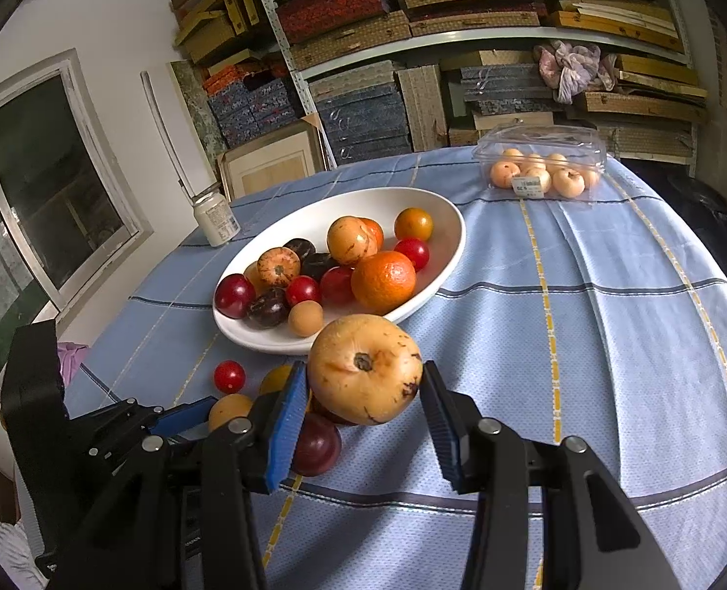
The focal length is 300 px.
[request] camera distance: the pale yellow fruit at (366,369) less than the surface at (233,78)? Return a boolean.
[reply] True
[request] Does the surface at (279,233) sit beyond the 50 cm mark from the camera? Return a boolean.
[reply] False
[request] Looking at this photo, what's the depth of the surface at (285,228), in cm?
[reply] 37.0 cm
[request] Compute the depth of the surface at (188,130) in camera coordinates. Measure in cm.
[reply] 124.7 cm
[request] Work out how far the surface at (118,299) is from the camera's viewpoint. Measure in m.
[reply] 1.010 m
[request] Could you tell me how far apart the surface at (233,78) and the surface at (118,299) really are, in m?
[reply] 1.265 m
